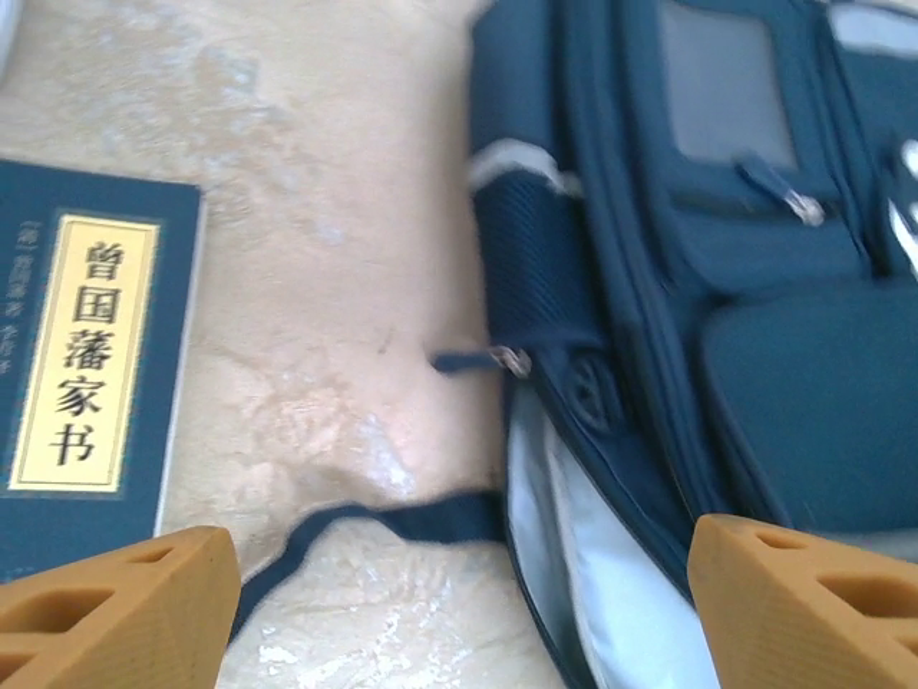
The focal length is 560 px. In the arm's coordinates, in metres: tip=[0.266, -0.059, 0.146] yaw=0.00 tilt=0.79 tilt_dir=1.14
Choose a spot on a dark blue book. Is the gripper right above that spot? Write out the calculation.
Dark blue book: at (86, 366)
Spot straight below the gripper: (325, 514)
Offset right in the picture ≈ -0.084 m
Offset up in the picture ≈ 0.049 m
Picture right, in the arm's axes = (cos(yaw), sin(yaw)) = (cos(0.00), sin(0.00)) = (1.000, 0.000)
Picture up, in the arm's axes = (-sin(yaw), cos(yaw)) = (0.000, 1.000)
Move = offset right × picture right + offset up × picture up = -0.084 × (1.000, 0.000) + 0.049 × (0.000, 1.000) = (-0.084, 0.049) m
Goal = tip + move = (0.266, -0.059) + (-0.084, 0.049) = (0.182, -0.010) m
Length of the move = √((-0.084)² + 0.049²) = 0.097 m
Lined up (within 0.02 m)? 0.097 ≥ 0.02, so no
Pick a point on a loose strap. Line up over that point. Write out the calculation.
Loose strap: at (387, 520)
Spot straight below the gripper: (325, 514)
Offset right in the picture ≈ 0.025 m
Offset up in the picture ≈ -0.002 m
Picture right, in the arm's axes = (cos(yaw), sin(yaw)) = (cos(0.00), sin(0.00)) = (1.000, 0.000)
Picture up, in the arm's axes = (-sin(yaw), cos(yaw)) = (0.000, 1.000)
Move = offset right × picture right + offset up × picture up = 0.025 × (1.000, 0.000) + (-0.002) × (0.000, 1.000) = (0.025, -0.002) m
Goal = tip + move = (0.266, -0.059) + (0.025, -0.002) = (0.291, -0.061) m
Length of the move = √(0.025² + (-0.002)²) = 0.025 m
Lined up already (within 0.02 m)? 0.025 ≥ 0.02, so no
